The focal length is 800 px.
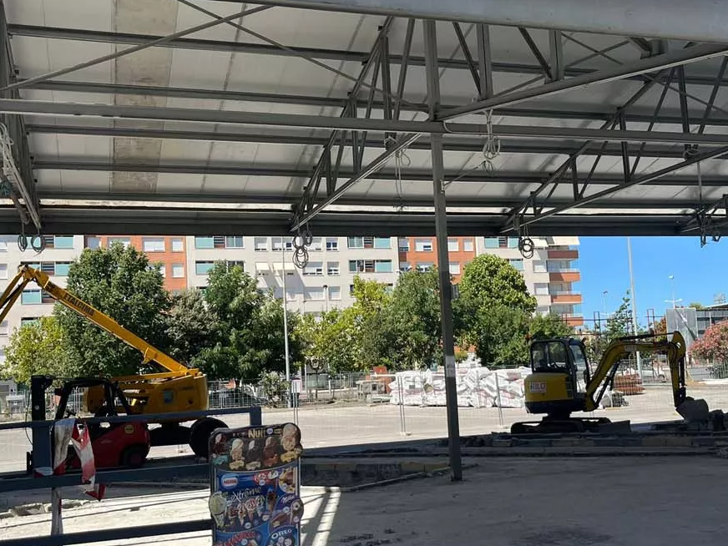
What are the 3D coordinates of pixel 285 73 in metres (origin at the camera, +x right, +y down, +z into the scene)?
(-1.32, -3.34, 13.52)

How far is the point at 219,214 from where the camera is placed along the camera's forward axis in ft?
64.3

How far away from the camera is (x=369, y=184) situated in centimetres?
1853

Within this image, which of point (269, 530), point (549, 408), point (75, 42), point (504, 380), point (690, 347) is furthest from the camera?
point (690, 347)

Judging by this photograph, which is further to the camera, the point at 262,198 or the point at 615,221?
the point at 615,221

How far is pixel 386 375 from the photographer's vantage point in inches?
1755

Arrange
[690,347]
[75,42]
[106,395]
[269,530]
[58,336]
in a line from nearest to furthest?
1. [269,530]
2. [75,42]
3. [106,395]
4. [58,336]
5. [690,347]

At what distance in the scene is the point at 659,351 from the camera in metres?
21.4

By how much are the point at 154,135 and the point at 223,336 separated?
34.4 meters

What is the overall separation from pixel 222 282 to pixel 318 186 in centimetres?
3045

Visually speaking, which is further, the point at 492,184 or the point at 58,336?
the point at 58,336

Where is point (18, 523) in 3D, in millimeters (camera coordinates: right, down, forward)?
(-5019, 3638, 11638)

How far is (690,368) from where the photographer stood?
171ft

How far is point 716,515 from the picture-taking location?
368 inches

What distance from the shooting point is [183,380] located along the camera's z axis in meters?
18.6

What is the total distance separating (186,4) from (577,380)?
15838mm

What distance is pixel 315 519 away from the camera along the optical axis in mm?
10598

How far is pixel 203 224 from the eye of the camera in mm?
19756

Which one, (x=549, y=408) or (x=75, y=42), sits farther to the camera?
(x=549, y=408)

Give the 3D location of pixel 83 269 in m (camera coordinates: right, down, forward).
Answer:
(-15.24, -0.19, 43.64)

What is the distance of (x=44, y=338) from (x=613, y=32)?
56.5 m

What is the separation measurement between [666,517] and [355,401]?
1501 inches

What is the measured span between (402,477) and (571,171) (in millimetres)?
8747
